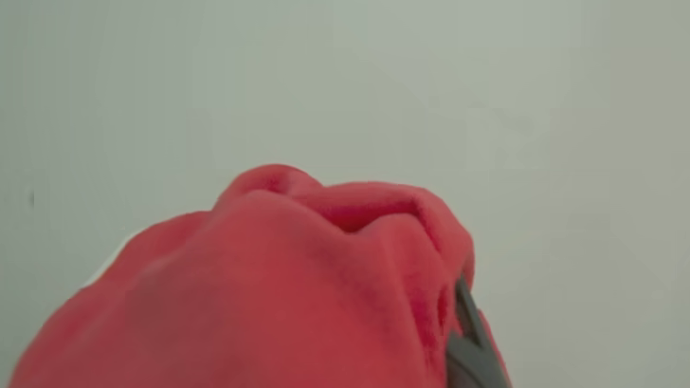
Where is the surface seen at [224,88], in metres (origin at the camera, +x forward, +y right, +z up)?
(0.426, -0.101, 0.088)

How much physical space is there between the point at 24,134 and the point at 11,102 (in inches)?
0.95

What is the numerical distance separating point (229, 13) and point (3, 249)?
0.882 ft

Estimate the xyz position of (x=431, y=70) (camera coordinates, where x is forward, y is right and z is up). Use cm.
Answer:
(44.0, 8.1, 11.6)

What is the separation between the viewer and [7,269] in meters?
0.423

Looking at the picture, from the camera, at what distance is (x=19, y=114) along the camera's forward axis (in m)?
0.404

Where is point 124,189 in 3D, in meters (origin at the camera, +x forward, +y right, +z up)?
(0.428, -0.184, 0.003)

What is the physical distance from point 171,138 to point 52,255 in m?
0.141

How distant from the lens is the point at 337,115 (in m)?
0.443

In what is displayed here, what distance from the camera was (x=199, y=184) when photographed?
1.435 feet

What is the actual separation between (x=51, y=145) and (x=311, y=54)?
0.725 ft

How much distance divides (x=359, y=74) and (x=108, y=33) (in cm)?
19.9

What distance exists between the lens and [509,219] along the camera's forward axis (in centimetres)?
47.7

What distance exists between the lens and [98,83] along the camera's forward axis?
0.409 metres

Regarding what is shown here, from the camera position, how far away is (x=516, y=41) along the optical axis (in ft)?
1.427

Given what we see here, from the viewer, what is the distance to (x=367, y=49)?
1.426 ft

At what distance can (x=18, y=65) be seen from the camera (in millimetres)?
397

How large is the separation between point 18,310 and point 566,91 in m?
0.540
